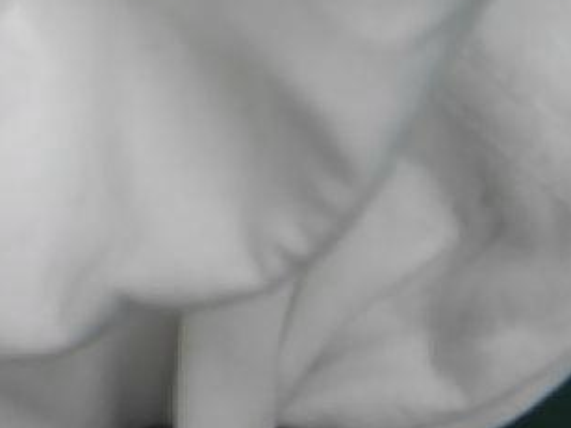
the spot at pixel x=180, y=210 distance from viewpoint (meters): 0.101
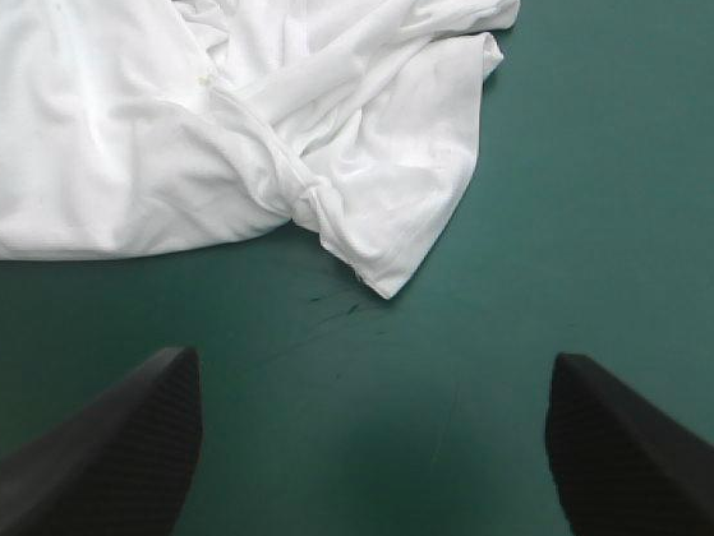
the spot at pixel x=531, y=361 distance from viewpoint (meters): 0.294
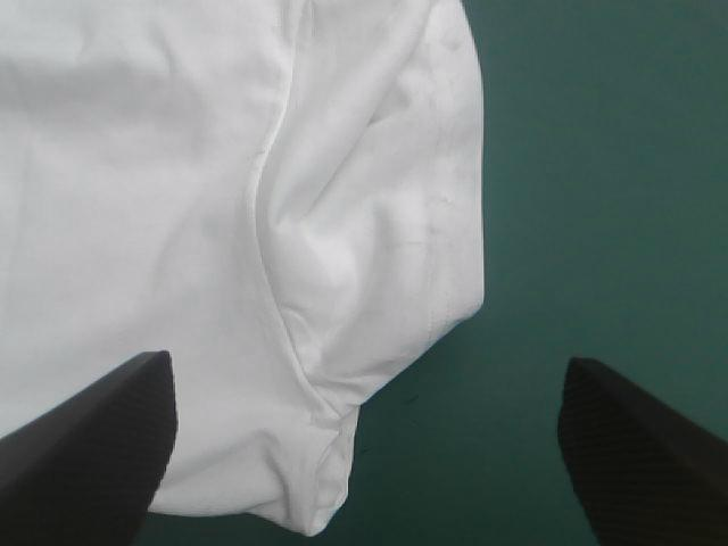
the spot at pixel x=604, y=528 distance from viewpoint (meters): 0.104
